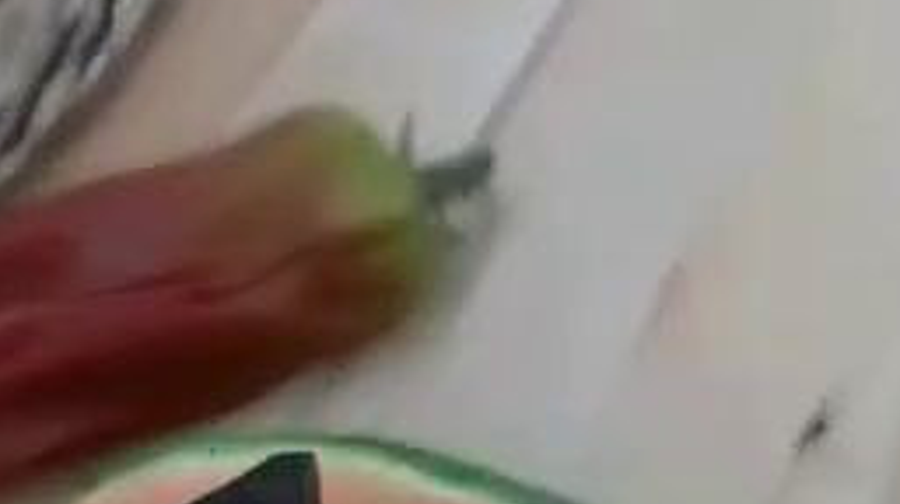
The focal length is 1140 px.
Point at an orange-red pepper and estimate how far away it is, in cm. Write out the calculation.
Position in the image: (138, 299)
Edges: (7, 211), (93, 451)
Size in pixels = sqrt((93 - 7)^2 + (451 - 211)^2) = 255 px
Actual size ≈ 3.9 cm
Depth = focal length * actual size / size in pixels = 1140 * 3.9 / 255 = 17.4 cm
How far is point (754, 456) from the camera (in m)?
0.179
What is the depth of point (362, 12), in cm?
22.4
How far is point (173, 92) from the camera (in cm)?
21.3
